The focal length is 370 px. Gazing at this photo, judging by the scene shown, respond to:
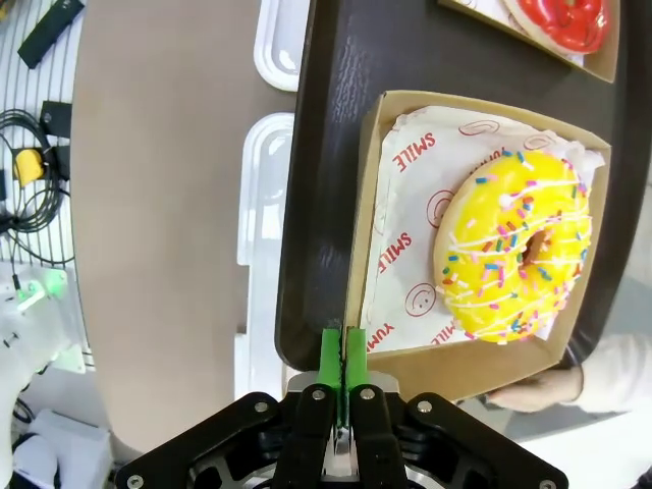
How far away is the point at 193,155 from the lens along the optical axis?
1.344ft

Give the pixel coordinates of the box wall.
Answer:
(359,256)

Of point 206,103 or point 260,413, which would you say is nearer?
point 260,413

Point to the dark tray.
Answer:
(336, 122)

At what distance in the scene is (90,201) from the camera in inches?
16.13

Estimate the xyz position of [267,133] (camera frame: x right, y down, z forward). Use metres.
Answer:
(-0.065, -0.131, 0.388)

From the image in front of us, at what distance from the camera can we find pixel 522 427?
25.94 inches

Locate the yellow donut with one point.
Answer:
(514, 260)

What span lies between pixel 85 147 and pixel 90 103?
57 millimetres

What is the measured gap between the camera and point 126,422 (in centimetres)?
52.9

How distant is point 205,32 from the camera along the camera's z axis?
0.363 meters

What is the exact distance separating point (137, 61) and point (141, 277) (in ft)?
0.914

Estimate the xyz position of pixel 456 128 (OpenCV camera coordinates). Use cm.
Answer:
(6.2, -5.9, 16.2)

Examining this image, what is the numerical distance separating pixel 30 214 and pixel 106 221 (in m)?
0.290

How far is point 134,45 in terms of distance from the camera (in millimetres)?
356

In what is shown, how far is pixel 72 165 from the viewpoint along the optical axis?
0.391m

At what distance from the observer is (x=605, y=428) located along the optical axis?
0.719 metres

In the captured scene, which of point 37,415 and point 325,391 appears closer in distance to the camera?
point 325,391

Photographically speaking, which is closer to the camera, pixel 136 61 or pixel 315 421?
pixel 315 421

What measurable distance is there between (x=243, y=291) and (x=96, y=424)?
6.193ft
